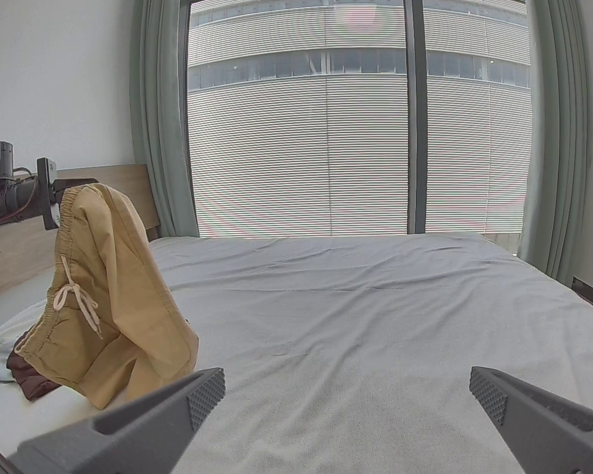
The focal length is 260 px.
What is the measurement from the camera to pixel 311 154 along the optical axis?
1532 millimetres

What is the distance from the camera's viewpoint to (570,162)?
3.198 feet

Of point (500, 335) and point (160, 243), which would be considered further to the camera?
point (160, 243)

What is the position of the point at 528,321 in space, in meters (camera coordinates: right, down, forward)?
(0.577, 0.221, 0.490)

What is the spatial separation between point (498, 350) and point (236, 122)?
5.484 ft

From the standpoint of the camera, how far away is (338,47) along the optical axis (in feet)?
4.418

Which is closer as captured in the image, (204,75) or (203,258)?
(203,258)

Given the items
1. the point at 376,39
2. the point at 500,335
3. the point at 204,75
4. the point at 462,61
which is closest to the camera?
the point at 500,335

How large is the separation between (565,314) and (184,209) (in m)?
1.853

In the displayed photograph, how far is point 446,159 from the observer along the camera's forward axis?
1296 millimetres

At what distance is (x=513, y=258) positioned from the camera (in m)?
0.899

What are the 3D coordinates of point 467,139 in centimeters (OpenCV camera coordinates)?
(95.1, -56.8, 124.3)

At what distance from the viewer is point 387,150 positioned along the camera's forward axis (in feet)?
4.772

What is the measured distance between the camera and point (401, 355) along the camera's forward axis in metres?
0.489

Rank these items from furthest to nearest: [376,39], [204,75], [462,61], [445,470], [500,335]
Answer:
[204,75] → [376,39] → [462,61] → [500,335] → [445,470]

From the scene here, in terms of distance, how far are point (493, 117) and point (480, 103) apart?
0.114 m

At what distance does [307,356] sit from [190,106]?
1.671m

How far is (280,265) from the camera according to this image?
3.535 ft

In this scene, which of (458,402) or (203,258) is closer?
(458,402)

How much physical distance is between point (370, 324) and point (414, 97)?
126.6 centimetres

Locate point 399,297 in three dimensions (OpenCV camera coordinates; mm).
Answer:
(301, 180, 727)

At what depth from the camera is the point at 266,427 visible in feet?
1.222

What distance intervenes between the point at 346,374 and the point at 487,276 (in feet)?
2.165
